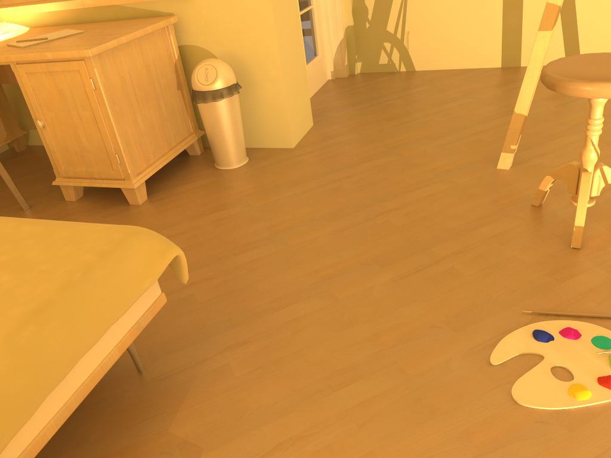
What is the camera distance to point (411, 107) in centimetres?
315

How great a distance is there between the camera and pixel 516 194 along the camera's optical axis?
2.12m

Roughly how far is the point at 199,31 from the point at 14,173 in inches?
55.1

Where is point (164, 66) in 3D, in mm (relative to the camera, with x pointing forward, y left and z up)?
(2627, 701, 807)

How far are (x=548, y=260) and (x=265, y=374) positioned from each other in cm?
99

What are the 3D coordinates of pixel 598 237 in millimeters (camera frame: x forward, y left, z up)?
(1797, -996, -29)

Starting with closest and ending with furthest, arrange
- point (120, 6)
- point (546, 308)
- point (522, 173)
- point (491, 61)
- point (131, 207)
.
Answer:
1. point (546, 308)
2. point (522, 173)
3. point (131, 207)
4. point (120, 6)
5. point (491, 61)

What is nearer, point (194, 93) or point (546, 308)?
point (546, 308)

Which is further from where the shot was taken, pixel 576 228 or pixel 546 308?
pixel 576 228

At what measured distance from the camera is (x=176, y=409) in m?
1.39

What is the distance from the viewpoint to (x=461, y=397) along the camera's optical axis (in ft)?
4.29

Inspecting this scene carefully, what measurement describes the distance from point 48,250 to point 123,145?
1.11 meters

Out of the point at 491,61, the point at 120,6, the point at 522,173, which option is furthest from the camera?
the point at 491,61

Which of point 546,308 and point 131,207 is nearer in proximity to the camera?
point 546,308

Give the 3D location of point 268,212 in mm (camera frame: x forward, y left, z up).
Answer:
(2264, 157, 73)

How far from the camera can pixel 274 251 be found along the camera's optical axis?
78.4 inches

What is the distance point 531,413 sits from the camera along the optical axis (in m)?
1.24

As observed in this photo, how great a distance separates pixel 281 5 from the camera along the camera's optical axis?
8.49 ft

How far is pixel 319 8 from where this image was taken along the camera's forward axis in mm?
3625

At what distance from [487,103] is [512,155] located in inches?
34.6

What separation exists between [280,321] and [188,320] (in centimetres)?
31

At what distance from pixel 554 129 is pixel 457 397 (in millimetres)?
1803

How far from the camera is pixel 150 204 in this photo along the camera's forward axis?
8.15ft
